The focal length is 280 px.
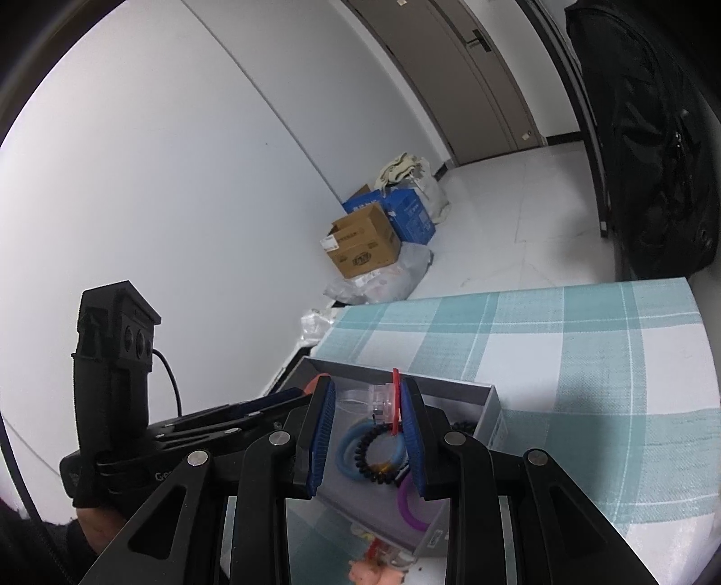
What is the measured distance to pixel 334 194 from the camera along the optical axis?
50.23 inches

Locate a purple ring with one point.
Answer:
(405, 508)

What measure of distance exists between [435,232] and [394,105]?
1205 millimetres

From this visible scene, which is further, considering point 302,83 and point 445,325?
point 302,83

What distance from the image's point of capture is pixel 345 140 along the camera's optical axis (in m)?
1.334

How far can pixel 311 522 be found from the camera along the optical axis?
7.01 inches

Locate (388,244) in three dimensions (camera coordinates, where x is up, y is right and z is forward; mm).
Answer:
(269, 81, 1086)

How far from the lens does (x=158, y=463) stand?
0.255ft

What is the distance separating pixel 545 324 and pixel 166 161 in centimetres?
114.5

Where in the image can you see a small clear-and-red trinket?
(383, 398)

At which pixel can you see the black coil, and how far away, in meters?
[367, 455], 0.196 meters

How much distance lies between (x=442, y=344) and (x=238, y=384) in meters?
0.906

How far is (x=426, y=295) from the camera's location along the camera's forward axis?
1.060 m

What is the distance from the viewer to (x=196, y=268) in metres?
0.823

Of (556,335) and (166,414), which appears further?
(166,414)

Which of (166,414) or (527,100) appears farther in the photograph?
(527,100)

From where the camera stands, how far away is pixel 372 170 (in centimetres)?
148.9

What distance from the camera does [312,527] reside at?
0.174m

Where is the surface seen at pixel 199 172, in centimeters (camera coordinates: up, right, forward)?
(51.7, -62.2, 79.6)

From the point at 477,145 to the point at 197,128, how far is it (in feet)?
6.808
